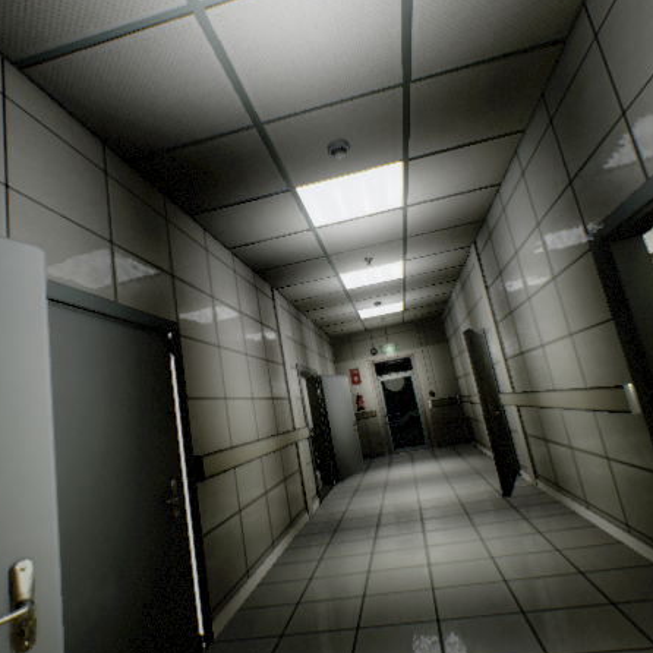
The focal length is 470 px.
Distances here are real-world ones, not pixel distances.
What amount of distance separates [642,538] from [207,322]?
372cm

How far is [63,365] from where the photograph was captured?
2.23 meters

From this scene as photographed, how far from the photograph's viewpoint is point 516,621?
2814 mm

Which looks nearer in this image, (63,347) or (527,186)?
(63,347)

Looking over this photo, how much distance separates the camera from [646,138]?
2.37 metres

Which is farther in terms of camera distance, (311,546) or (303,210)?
(311,546)

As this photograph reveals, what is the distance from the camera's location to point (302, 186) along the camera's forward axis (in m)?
4.11

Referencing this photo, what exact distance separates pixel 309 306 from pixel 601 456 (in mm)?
5651

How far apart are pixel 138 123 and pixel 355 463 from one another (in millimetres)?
8273

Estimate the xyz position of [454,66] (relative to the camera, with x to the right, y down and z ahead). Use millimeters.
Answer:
(798, -1632, 2918)

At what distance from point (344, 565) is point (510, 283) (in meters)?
3.41

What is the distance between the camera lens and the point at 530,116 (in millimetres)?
3689

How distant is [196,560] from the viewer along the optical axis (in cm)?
316

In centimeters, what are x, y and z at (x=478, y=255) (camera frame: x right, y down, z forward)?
(210, -100, 660)

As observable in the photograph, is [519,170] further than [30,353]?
Yes

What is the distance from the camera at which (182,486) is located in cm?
317

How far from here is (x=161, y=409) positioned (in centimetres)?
309

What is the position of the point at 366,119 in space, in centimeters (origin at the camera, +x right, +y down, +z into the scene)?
(28, -147, 329)

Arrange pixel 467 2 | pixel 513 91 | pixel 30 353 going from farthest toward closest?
pixel 513 91 > pixel 467 2 > pixel 30 353

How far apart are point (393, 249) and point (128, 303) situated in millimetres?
4091

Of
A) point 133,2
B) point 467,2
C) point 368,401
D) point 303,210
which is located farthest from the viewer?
point 368,401

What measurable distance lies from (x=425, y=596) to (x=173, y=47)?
3758 mm

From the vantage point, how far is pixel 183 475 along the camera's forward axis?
3235mm
